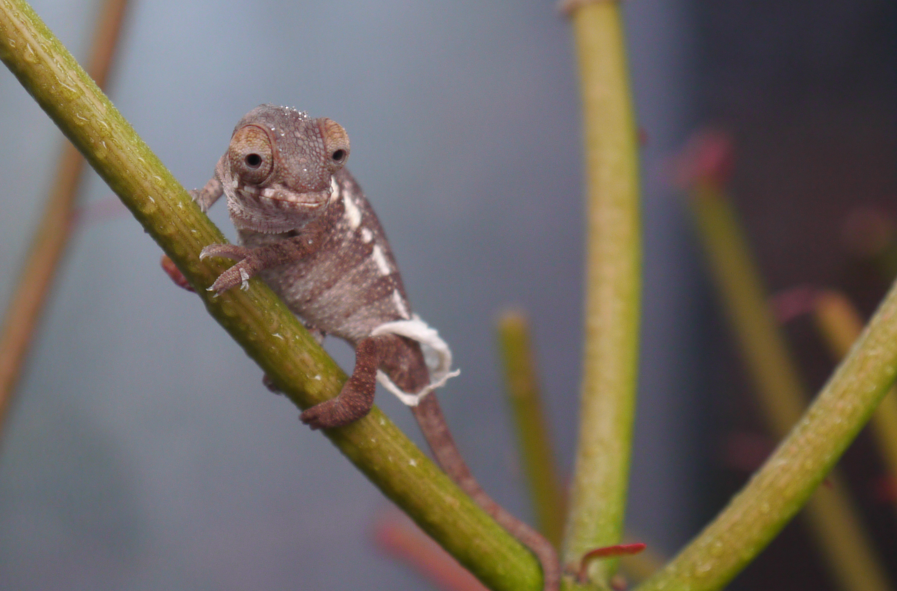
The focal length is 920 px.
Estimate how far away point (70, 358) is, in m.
0.10
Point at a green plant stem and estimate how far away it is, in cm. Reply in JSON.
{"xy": [532, 425], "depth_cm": 8.5}
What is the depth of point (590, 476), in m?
0.07
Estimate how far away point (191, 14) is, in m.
0.08
